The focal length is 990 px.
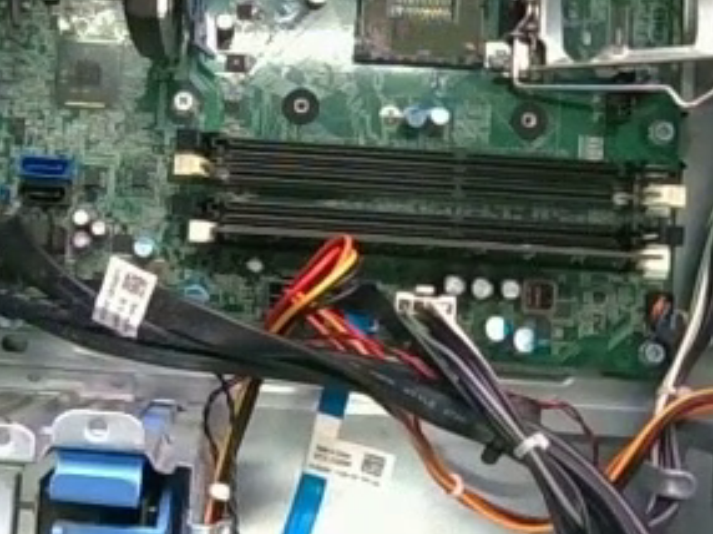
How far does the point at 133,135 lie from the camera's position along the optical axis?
0.32 metres

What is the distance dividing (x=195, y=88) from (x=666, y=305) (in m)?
0.17

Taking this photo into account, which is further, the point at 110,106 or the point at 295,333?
the point at 110,106

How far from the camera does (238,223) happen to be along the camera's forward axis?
313mm

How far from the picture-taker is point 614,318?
339 mm

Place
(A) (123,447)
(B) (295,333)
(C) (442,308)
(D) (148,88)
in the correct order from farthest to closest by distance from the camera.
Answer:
(D) (148,88) > (C) (442,308) > (B) (295,333) > (A) (123,447)

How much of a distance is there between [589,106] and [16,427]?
0.23m

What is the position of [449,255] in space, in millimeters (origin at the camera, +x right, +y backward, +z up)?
(28, -323, 4)

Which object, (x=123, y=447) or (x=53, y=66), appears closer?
(x=123, y=447)

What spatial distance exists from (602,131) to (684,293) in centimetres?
6.0

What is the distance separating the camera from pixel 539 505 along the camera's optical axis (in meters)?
0.34

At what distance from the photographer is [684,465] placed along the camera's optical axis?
1.027 feet

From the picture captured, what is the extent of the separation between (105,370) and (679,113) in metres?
0.21

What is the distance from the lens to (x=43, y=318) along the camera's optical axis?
0.852 feet

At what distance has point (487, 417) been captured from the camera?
27.1 centimetres

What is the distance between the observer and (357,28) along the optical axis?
331 mm

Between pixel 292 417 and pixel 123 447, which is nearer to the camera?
pixel 123 447

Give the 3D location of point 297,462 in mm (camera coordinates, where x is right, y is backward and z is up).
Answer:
(-20, -335, -66)

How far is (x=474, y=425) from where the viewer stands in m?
0.28

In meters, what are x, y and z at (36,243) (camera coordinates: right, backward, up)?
(-0.086, -0.259, 0.006)

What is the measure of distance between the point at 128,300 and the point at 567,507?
123mm

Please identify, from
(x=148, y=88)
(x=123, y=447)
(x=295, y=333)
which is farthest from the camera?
(x=148, y=88)

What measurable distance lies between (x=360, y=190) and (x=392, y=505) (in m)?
0.11
